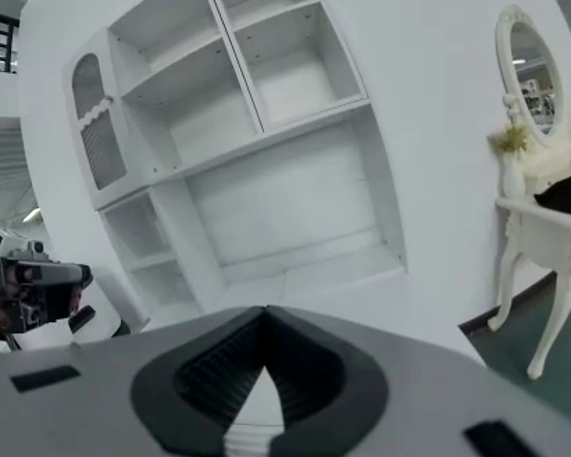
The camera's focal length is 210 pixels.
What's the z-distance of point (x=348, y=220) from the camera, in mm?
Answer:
Around 806 mm
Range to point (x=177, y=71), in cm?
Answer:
Around 49.1 cm
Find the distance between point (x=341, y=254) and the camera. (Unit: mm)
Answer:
Around 832 mm
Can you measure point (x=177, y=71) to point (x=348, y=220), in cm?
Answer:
Around 79.6 cm
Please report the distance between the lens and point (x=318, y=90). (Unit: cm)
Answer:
Around 66.1 cm
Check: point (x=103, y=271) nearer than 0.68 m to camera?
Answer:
No
